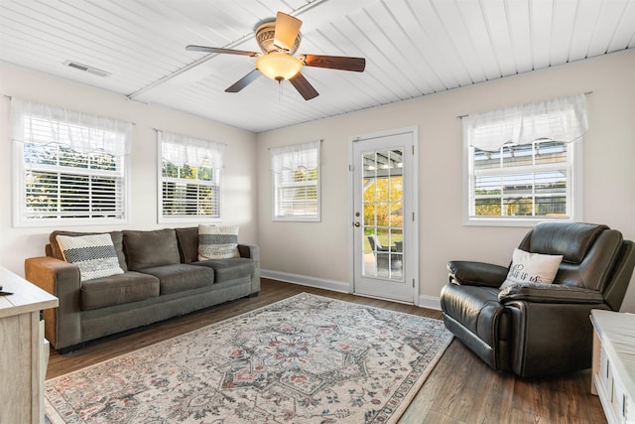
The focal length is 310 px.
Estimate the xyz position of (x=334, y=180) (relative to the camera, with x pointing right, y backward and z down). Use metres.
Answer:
(0.25, -4.50, -0.46)

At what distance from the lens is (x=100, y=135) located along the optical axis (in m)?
3.48

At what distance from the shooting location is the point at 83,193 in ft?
11.2

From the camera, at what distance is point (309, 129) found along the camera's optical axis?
4.77 metres

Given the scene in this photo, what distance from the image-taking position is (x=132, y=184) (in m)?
3.79

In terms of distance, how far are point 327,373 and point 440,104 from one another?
10.2 ft

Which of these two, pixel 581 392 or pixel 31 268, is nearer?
pixel 581 392

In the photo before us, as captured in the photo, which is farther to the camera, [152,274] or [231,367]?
[152,274]

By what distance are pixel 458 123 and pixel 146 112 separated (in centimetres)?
379

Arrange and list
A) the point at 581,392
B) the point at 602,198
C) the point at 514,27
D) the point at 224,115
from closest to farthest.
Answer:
the point at 581,392 → the point at 514,27 → the point at 602,198 → the point at 224,115

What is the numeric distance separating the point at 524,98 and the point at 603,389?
102 inches

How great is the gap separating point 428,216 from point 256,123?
9.54ft

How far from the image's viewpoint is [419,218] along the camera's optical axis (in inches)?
148

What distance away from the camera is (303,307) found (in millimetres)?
3617

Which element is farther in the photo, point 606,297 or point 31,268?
point 31,268

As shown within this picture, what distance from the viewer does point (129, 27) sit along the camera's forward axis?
2.34 metres

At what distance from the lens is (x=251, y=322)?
3.12 meters

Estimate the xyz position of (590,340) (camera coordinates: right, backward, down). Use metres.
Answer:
(1.74, -1.98, 0.82)

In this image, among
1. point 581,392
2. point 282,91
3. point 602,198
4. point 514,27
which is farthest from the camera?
point 282,91

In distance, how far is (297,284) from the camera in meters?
4.81

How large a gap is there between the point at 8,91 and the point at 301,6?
2901 mm

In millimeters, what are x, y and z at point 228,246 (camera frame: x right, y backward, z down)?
(-1173, -4109, 459)

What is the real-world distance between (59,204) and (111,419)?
2510mm
